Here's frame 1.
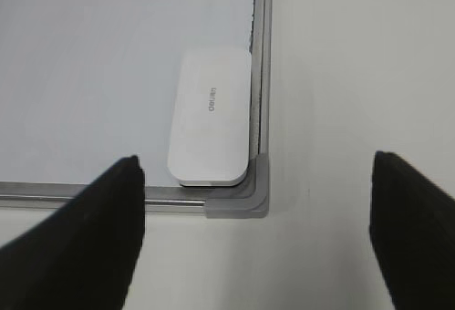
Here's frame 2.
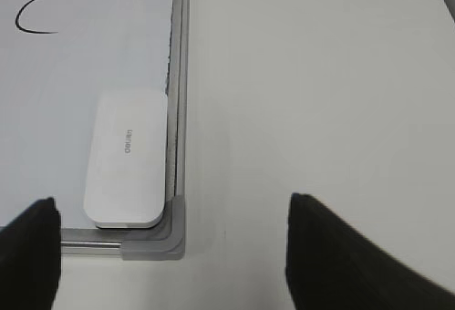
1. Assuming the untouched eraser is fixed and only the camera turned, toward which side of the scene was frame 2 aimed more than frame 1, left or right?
right
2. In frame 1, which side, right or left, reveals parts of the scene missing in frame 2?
left
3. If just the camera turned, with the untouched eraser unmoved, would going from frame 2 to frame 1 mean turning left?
yes
